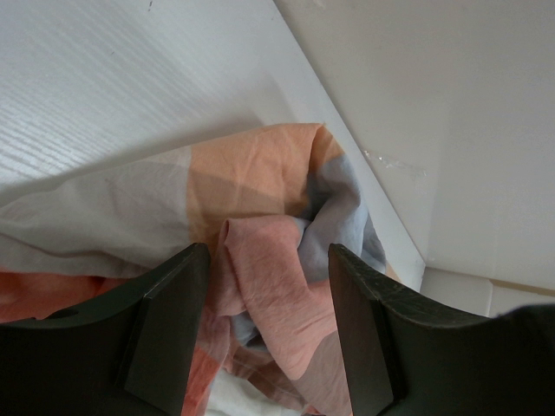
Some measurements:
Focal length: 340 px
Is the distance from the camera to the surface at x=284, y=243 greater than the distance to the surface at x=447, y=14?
no
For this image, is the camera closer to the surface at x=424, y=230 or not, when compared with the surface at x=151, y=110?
no
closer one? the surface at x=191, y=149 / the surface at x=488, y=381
the surface at x=488, y=381
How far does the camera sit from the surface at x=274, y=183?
202mm
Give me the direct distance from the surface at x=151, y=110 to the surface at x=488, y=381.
160mm
